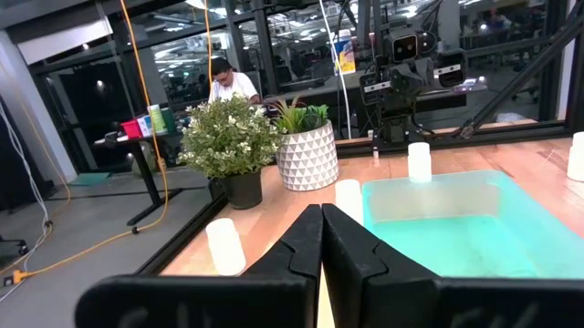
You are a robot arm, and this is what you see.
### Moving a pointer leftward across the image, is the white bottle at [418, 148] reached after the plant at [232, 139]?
No.

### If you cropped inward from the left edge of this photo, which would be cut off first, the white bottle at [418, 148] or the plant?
The plant.

